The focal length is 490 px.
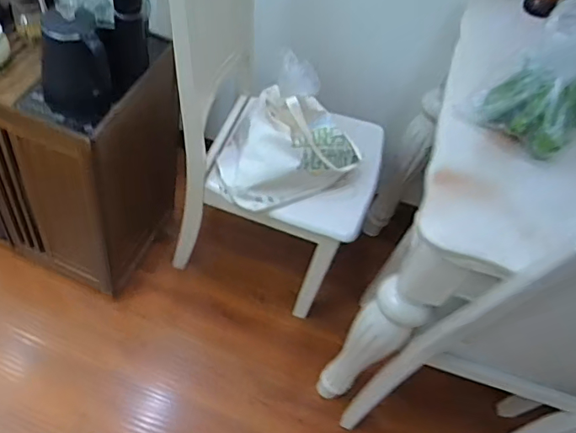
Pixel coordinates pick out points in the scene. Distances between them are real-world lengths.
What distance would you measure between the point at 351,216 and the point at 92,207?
0.638 meters

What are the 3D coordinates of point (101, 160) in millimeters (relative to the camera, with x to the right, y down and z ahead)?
(-395, -115, 1008)

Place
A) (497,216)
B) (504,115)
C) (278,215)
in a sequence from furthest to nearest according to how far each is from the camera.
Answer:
(278,215)
(504,115)
(497,216)

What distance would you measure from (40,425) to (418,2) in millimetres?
1480

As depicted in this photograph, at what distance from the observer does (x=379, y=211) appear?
1.777m

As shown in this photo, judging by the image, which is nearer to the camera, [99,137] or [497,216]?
[497,216]

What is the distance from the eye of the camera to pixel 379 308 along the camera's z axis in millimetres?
1063

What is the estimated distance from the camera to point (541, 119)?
90.2cm

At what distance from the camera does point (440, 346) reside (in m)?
1.095

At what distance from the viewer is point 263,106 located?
1249mm

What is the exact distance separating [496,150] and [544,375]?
473 mm

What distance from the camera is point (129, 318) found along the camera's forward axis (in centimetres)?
140.1

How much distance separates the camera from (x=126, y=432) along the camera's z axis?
117.9 centimetres

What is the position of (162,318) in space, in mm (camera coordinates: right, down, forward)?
(-380, 310, 1403)

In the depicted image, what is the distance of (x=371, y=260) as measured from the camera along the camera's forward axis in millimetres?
1864

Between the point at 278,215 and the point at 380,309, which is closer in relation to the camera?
the point at 380,309

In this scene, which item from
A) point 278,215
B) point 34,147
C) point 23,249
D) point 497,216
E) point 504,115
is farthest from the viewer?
point 23,249

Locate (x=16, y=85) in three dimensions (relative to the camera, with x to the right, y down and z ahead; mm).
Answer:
(-589, -281, 1027)

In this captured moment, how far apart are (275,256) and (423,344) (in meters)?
0.680

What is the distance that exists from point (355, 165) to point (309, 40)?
683 millimetres

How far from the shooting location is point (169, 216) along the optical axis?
1.632 m

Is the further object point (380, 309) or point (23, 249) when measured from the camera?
point (23, 249)

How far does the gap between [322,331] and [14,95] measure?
112.3 centimetres
